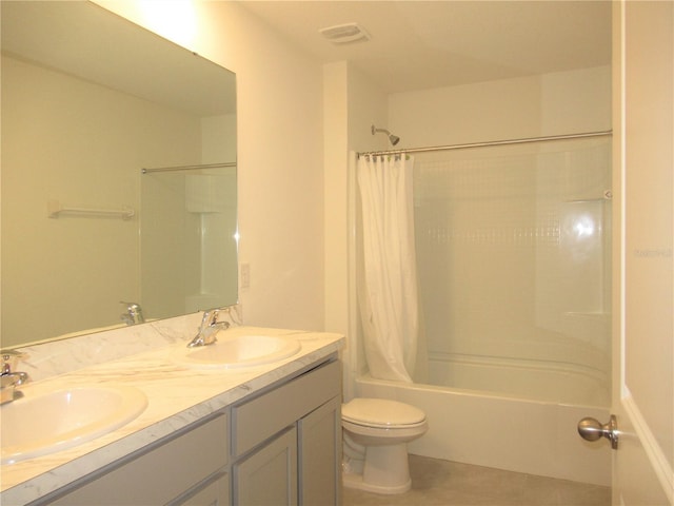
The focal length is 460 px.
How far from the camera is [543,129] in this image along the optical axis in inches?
131

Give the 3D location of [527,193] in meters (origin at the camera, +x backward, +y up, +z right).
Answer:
(-3.30, 0.43, 1.37)

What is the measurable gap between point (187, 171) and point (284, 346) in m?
0.86

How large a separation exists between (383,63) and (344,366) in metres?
2.01

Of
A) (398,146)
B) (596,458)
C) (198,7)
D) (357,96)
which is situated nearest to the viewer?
(198,7)

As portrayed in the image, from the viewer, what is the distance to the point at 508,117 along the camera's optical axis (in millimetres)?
3432

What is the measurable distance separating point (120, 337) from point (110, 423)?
681mm

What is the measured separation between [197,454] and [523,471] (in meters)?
2.08

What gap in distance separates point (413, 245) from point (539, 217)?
1.04 metres

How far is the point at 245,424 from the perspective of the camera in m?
1.30

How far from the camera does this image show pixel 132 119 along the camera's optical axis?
5.41 feet

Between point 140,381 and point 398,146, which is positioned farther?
point 398,146

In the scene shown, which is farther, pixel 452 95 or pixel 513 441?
pixel 452 95

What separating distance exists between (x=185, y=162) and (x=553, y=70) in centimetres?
266

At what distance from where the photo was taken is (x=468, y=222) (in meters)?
3.48

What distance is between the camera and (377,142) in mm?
3518

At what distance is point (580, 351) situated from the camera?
3117 mm

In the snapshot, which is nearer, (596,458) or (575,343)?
(596,458)

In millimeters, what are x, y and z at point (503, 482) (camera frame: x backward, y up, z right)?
(-2439, -1222, 891)

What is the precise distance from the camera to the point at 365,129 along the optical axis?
3.28 metres

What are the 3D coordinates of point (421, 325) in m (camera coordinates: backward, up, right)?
(-3.05, -0.48, 0.57)

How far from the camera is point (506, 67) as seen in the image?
316 cm

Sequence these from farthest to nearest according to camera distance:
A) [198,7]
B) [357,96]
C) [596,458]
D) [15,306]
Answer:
[357,96], [596,458], [198,7], [15,306]
